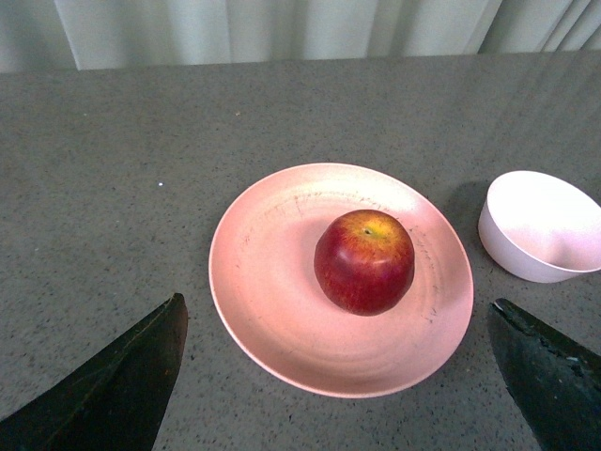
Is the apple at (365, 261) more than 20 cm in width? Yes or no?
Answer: no
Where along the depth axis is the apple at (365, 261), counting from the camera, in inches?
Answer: Estimated at 10.5 in.
